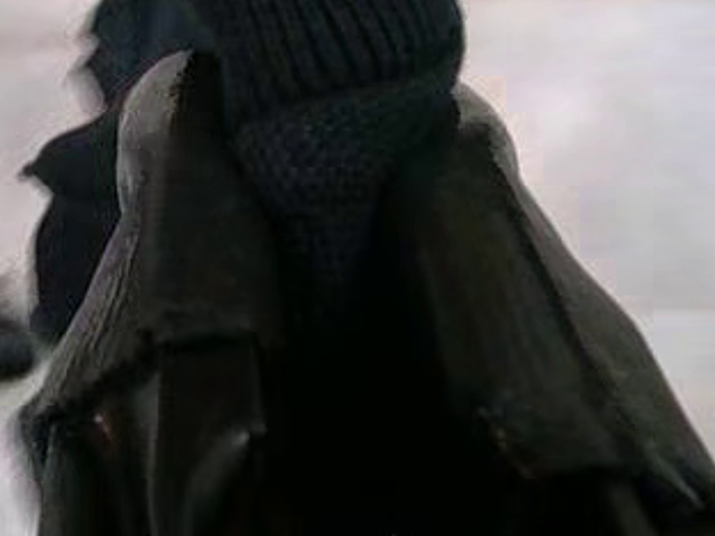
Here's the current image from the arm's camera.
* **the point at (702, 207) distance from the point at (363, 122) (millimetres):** 950
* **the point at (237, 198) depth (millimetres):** 63
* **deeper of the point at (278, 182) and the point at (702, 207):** point at (702, 207)
